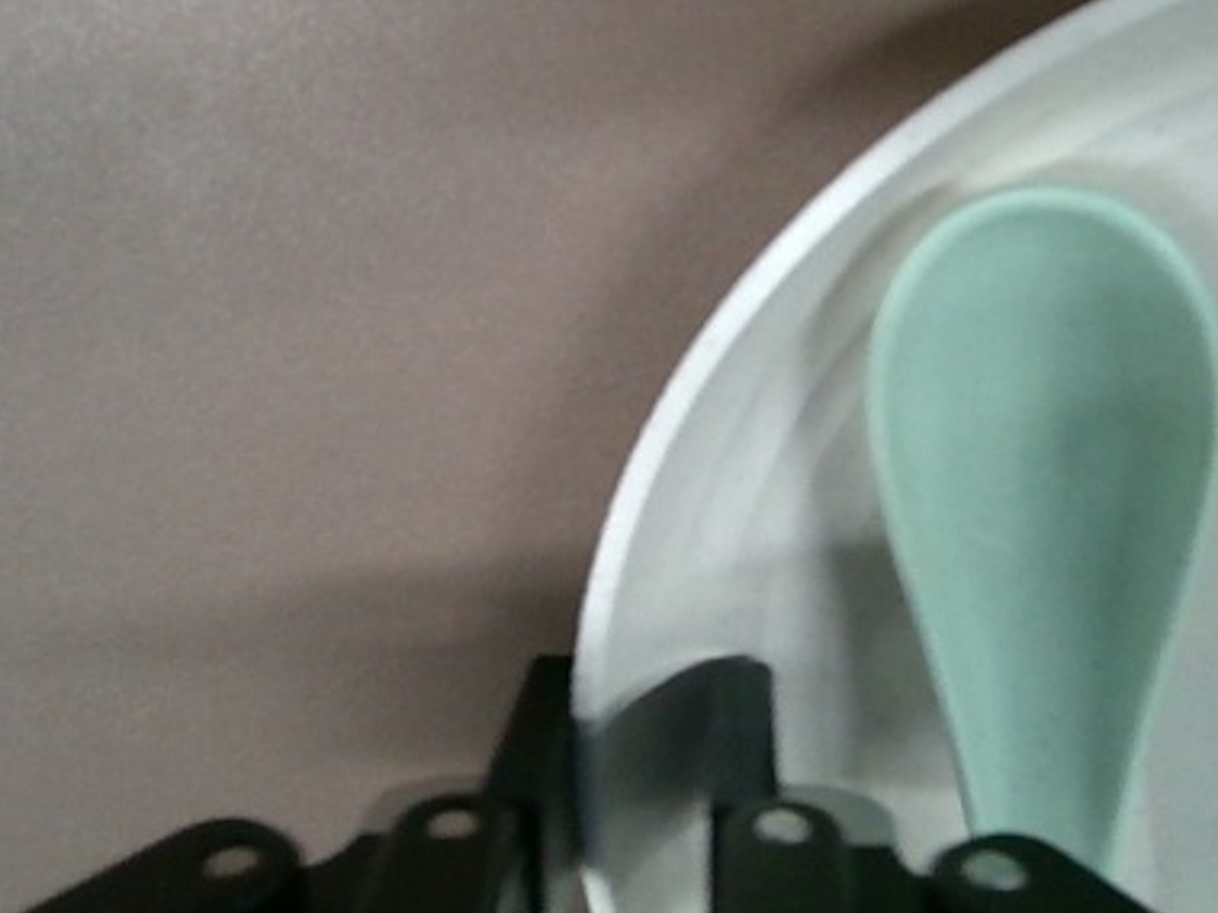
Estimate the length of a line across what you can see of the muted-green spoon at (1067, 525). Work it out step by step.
Actual span: about 3.4 cm
Edges: (888, 525), (1197, 525)
Span in pixels = 1197 - 888 = 309 px
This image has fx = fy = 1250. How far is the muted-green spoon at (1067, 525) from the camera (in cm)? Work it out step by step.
Depth = focal length * actual span / span in pixels = 1250 * 3.4 / 309 = 13.8 cm
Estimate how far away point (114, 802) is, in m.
0.164
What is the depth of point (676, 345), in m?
0.146
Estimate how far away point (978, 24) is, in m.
0.135
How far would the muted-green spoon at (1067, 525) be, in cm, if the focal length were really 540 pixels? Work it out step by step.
Depth = focal length * actual span / span in pixels = 540 * 3.4 / 309 = 5.9 cm
